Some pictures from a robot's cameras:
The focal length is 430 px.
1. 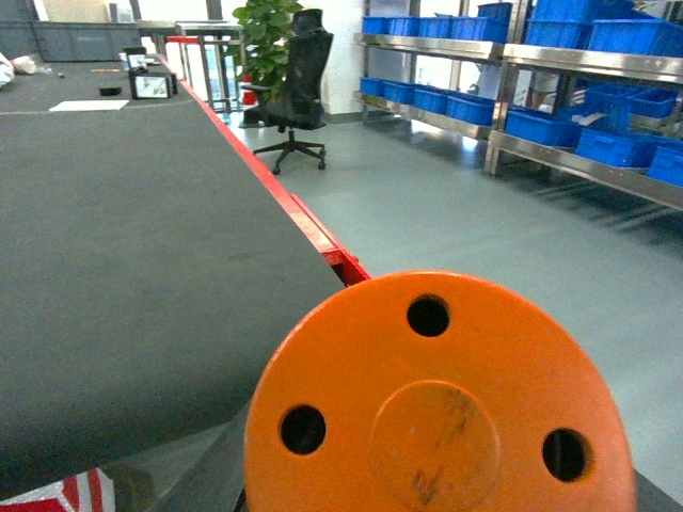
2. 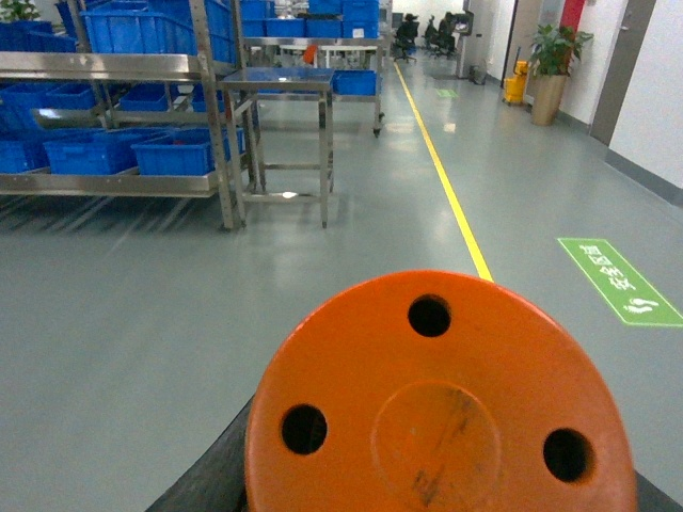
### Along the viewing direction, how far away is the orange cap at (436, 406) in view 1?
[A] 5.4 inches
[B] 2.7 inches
B

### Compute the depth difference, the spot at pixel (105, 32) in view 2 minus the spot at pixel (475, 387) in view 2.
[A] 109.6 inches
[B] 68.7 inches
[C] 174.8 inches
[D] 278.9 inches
B

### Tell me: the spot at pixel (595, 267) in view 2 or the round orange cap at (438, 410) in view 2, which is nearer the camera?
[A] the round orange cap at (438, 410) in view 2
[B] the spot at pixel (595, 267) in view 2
A

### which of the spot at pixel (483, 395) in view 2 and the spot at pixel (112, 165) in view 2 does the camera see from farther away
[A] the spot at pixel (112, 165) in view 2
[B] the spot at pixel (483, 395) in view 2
A

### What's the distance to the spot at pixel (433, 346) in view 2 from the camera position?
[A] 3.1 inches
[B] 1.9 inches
A

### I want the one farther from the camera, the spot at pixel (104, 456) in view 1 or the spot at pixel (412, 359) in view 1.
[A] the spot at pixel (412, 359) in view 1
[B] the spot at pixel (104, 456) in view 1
B

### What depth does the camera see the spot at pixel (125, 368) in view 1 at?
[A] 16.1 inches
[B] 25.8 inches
A

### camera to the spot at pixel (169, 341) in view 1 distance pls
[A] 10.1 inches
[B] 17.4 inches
B

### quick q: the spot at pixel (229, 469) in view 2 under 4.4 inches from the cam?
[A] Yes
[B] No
A

